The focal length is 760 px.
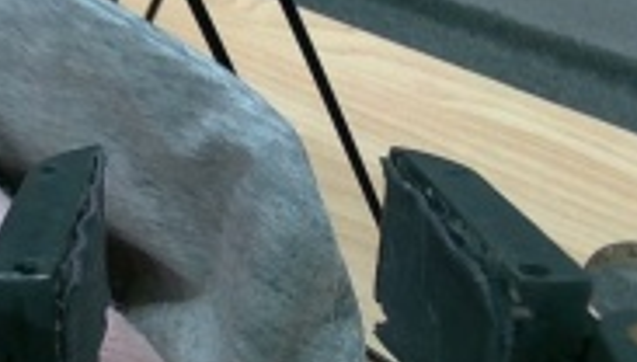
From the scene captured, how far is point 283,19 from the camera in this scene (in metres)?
0.43

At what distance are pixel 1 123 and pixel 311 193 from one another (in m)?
0.06

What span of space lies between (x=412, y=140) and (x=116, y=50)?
26.6 cm

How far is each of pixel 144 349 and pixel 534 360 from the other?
7.6 centimetres

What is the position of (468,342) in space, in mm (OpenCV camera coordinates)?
(15, 17, 85)

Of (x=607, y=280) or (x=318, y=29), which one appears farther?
(x=318, y=29)

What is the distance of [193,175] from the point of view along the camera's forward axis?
13.0cm

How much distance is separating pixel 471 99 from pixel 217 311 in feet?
0.94

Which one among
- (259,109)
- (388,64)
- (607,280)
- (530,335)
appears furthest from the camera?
(388,64)

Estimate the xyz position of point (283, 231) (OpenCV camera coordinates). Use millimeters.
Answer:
(-6, 8, 122)

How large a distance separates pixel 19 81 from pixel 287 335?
0.07 meters

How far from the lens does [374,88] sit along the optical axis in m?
0.40

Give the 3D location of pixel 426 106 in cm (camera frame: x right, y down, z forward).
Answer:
(5.2, -3.8, 39.3)

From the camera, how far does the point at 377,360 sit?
0.965ft

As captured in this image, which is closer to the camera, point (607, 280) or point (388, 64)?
point (607, 280)

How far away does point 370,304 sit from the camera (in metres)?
0.31

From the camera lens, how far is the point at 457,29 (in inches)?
53.76

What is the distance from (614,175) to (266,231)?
281mm

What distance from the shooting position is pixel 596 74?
129.6 centimetres

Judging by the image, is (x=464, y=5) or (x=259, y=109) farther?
(x=464, y=5)

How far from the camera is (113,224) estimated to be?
14.3 cm

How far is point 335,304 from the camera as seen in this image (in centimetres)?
13.2

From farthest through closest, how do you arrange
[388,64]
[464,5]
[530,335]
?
1. [464,5]
2. [388,64]
3. [530,335]
